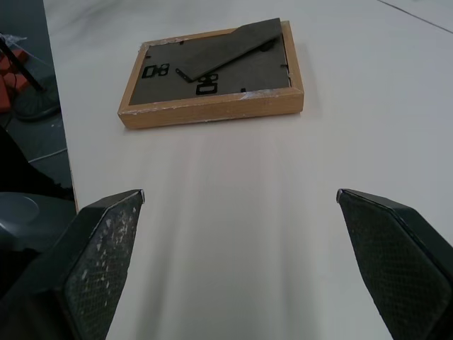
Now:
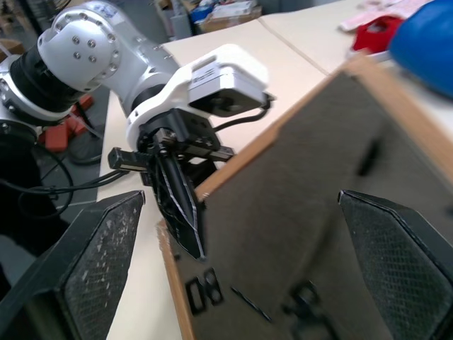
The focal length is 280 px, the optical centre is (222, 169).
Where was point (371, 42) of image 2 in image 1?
out of view
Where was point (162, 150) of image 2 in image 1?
out of view
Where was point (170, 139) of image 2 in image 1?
out of view
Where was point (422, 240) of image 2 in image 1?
on the gripper
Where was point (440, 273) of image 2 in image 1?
on the gripper
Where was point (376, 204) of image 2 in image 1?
on the gripper
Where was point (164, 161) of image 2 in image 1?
out of view
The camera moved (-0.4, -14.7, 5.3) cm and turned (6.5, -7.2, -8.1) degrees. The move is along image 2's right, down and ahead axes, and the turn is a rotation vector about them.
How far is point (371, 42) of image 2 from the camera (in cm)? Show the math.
In image 1: out of view, so can't triangulate
Estimated depth ≈ 47.2 cm
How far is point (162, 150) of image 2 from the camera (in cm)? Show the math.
In image 1: out of view, so can't triangulate
Estimated depth ≈ 18.1 cm
